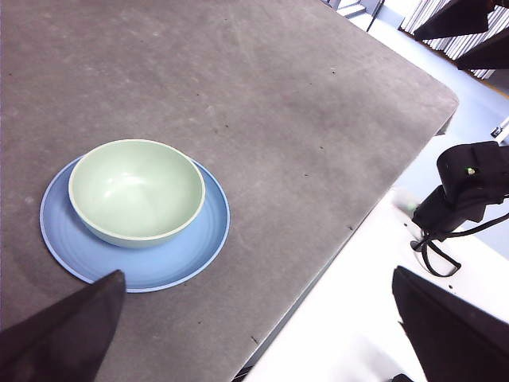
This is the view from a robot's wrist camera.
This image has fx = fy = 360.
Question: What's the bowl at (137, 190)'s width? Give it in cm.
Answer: 13.8cm

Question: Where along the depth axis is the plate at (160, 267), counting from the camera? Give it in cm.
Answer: 39.6cm

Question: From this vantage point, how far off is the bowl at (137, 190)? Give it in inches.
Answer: 17.5in

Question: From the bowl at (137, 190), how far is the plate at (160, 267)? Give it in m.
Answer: 0.105m

